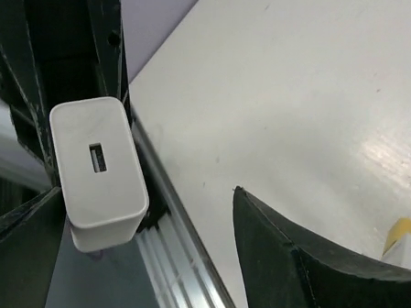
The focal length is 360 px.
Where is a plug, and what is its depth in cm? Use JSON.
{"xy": [97, 172], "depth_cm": 13.8}
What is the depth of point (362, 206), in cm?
35.5
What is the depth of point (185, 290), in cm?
46.8
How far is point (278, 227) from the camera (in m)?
0.099
